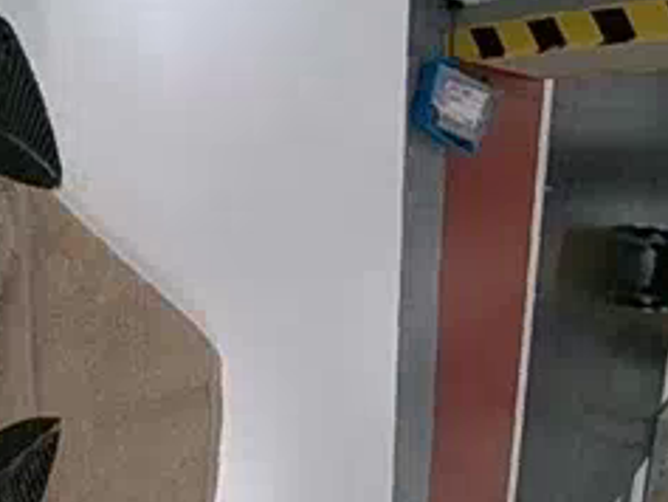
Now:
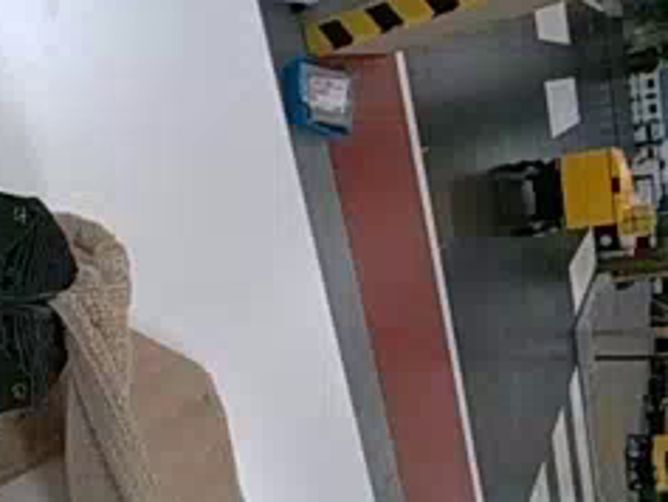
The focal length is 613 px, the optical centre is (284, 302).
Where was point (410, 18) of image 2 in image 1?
[574, 41]
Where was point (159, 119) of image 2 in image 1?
[238, 42]
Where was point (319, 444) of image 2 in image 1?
[338, 497]
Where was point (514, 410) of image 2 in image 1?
[567, 485]
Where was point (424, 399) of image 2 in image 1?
[475, 447]
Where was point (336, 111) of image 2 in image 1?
[466, 124]
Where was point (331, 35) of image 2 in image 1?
[481, 42]
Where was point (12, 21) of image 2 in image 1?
out of view
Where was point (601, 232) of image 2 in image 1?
out of view
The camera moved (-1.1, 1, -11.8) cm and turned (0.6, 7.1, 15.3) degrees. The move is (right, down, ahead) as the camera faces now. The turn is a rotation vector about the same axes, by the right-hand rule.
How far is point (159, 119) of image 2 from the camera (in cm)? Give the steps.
In image 1: (238, 42)
Lens distortion: small
Without the rotation = (238, 42) rotated by (-0.6, -7.1, -15.3) degrees = (94, 75)
Shift in x = 94 − 159 = -65 px
Pixels from centre = 94 − 284 = -190 px
Depth = (focal length × move right − pixels from centre × move ahead) / shift = (613 × (-1.1) − (-190) × (-11.8)) / (-65) = (-674.3 − 2242) / (-65) = -2916.3 / (-65) = 44.9 cm
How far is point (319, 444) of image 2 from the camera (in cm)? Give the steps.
In image 1: (338, 497)
Lens distortion: small
Without the rotation = (338, 497) rotated by (-0.6, -7.1, -15.3) degrees = (313, 491)
Shift in y = 491 − 444 = 47 px
Pixels from centre = 491 − 302 = 189 px
Depth = (focal length × move down − pixels from centre × move ahead) / shift = (613 × 1 − 189 × (-11.8)) / 47 = (613 − (-2230.2)) / 47 = 2843.2 / 47 = 60.5 cm
